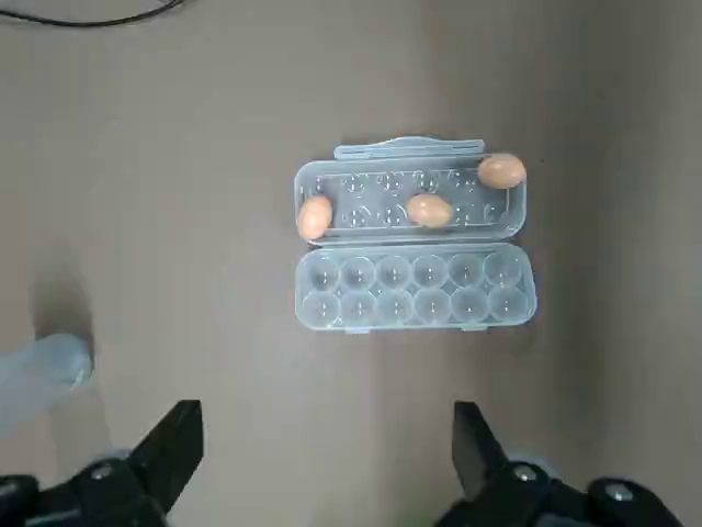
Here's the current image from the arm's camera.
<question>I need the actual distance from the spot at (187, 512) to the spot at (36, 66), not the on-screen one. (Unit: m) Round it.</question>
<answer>Around 0.69 m</answer>
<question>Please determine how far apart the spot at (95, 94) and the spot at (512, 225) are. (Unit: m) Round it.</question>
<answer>Around 0.60 m</answer>
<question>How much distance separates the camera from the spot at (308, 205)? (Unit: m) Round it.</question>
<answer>Around 0.55 m</answer>
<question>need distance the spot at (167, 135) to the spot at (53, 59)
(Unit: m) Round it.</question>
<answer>Around 0.18 m</answer>
